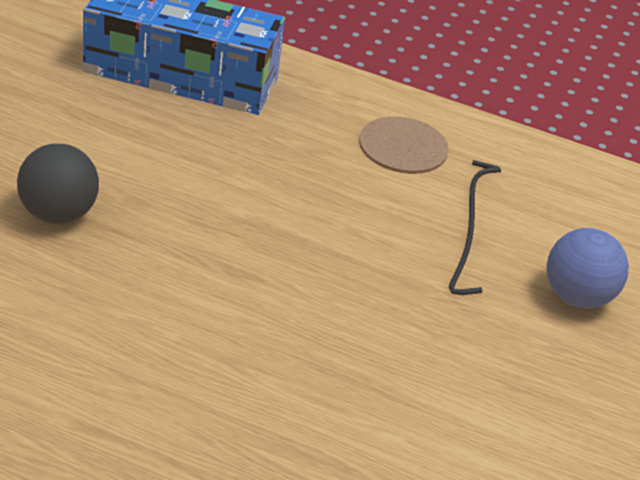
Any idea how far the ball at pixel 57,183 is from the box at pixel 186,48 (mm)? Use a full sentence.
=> Measured in 3D, the distance from the ball at pixel 57,183 to the box at pixel 186,48 is 233 mm.
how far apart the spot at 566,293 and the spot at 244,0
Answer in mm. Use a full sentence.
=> The real-world distance between the spot at 566,293 and the spot at 244,0 is approximately 1831 mm.
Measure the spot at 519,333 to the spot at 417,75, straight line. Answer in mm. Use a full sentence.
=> A string stretched from the spot at 519,333 to the spot at 417,75 would measure 1619 mm.
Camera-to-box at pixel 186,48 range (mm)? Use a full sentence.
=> From the viewpoint of this photo, the box at pixel 186,48 is 1160 mm away.
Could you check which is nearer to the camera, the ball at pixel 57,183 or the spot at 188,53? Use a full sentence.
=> Measured from the camera, the closer of the ball at pixel 57,183 and the spot at 188,53 is the ball at pixel 57,183.
